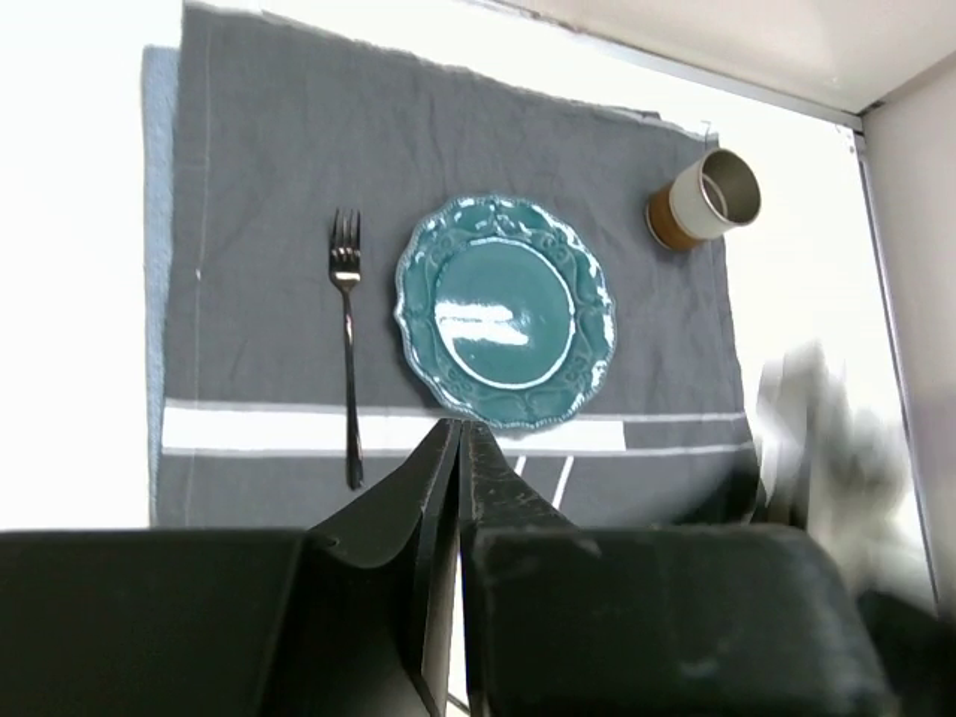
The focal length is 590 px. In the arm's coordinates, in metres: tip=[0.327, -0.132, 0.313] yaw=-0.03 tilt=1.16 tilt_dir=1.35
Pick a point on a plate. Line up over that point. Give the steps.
Plate: at (504, 311)
Spot straight below the gripper: (305, 478)
Gap right in the picture: about 0.155 m
Gap up in the picture: about 0.143 m
Picture right, in the arm's axes = (cos(yaw), sin(yaw)) = (cos(-0.03), sin(-0.03)) = (1.000, -0.030)
Picture up, in the arm's axes = (-sin(yaw), cos(yaw)) = (0.030, 1.000)
Move = gap right * picture right + gap up * picture up = 0.155 * (1.000, -0.030) + 0.143 * (0.030, 1.000) = (0.159, 0.138) m
Target = tip + move = (0.327, -0.132) + (0.159, 0.138) = (0.486, 0.006) m
Length of the move = sqrt(0.159^2 + 0.138^2) = 0.211 m
Lined up already (within 0.02 m)? 0.211 >= 0.02, so no
